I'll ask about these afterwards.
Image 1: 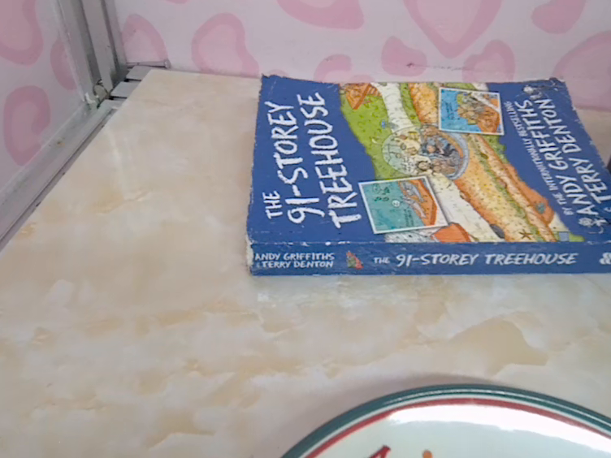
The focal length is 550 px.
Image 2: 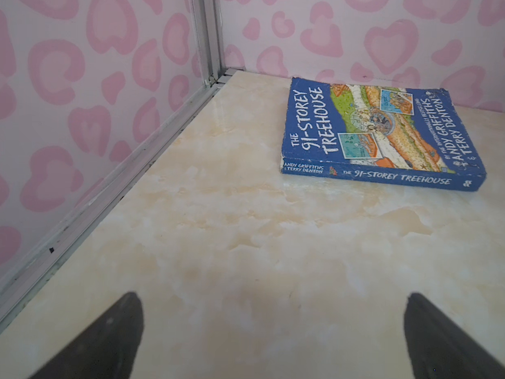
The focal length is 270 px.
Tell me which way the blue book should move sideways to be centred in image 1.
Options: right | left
left
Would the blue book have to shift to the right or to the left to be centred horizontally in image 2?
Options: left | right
left
